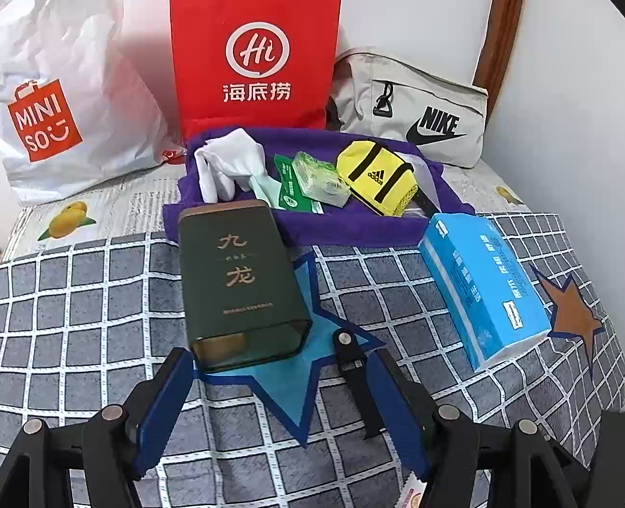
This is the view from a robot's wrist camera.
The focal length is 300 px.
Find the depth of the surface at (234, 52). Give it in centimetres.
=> 32.2 centimetres
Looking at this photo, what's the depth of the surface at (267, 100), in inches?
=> 15.4 inches
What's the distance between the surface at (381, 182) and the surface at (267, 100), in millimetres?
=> 205 millimetres
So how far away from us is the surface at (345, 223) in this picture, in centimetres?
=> 29.1 centimetres
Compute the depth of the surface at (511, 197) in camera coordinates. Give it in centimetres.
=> 50.7 centimetres
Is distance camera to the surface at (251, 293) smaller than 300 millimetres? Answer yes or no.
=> yes
